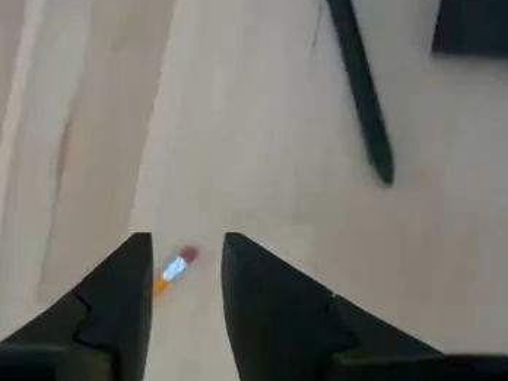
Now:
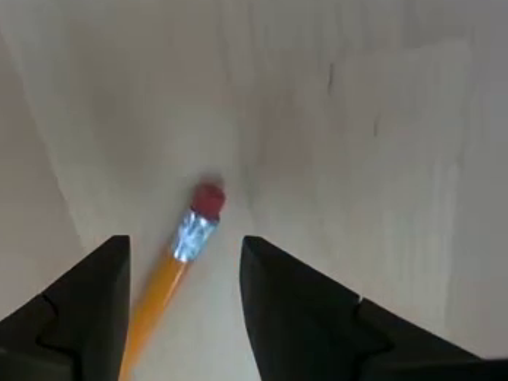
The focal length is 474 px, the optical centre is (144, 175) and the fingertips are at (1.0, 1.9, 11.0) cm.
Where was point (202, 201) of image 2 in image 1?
[186, 253]
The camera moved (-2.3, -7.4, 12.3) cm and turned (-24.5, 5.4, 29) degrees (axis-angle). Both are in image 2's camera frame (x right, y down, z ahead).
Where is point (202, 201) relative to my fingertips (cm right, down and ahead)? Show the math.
Same point in image 1: (186, 253)
Lens distortion: small
With the camera's turn undone = (186, 253) rotated by (24.5, -5.4, -29) degrees = (124, 36)
Disparity in y = 36 - 201 = -165 px
Pixels from centre = 36 - 175 = -139 px
Depth = (focal length × move down - pixels from centre × move ahead) / disparity = (474 × (-7.4) - (-139) × 12.3) / (-165) = (-3507.6 - (-1709.7)) / (-165) = -1797.9 / (-165) = 10.9 cm
Right of the camera = (x - centre x) × depth / focal length = (202 - 144) × 10.9 / 474 = 1.3 cm
Down from the camera = (y - centre y) × depth / focal length = (201 - 175) × 10.9 / 474 = 0.6 cm
From the fingertips = (right, down, depth) - fingertips = (1.3, 0.6, 10.9) - (1.0, 1.9, 11.0) = (0.3, -1.3, -0.1) cm
Is that point where the fingertips would close? maybe
